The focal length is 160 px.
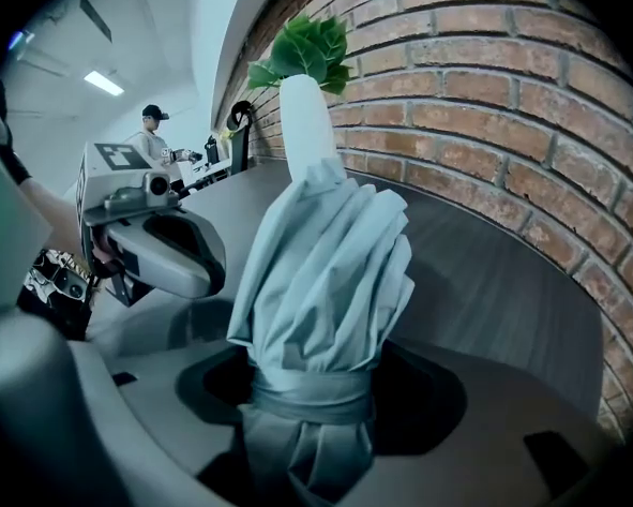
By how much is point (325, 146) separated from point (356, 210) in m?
0.123

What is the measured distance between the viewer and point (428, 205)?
25.4 cm

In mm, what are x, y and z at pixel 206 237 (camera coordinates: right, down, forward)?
(-98, -15, 127)

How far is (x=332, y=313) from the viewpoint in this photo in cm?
6.6

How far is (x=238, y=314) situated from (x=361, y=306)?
55 mm

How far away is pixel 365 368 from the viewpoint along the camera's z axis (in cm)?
6.4

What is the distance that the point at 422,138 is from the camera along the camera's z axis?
232mm

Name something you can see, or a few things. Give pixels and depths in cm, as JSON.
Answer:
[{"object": "umbrella", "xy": [322, 266], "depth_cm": 7.0}]

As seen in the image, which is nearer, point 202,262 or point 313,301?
point 313,301

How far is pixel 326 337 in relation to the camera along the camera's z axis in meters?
0.063

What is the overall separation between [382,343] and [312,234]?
0.207 ft

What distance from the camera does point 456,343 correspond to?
0.330 feet

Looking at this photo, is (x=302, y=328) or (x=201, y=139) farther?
(x=201, y=139)

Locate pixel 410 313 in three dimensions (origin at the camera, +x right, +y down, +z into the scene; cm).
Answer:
(8.7, 5.5, 13.1)

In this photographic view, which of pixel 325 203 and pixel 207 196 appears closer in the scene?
pixel 325 203

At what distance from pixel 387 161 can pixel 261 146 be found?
0.948 m

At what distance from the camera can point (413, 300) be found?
13.9 cm

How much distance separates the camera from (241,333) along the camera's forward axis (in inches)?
2.60
